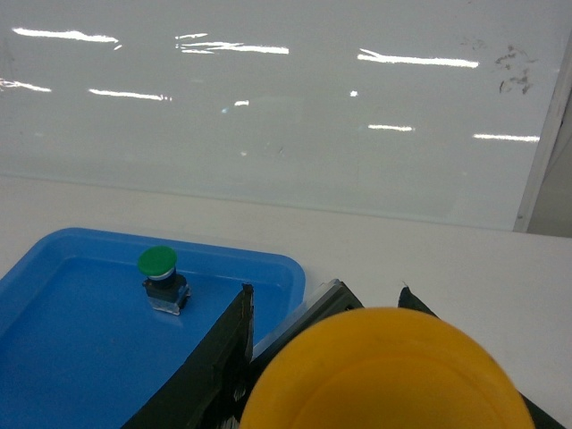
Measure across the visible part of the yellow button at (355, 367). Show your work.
Real size ~ 4.7 cm
Opposite edges: (265, 367), (500, 367)
Apparent size = 500 - 265 = 235 px
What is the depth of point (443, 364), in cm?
6.8
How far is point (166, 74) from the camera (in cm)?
51.7
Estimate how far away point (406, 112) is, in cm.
50.0
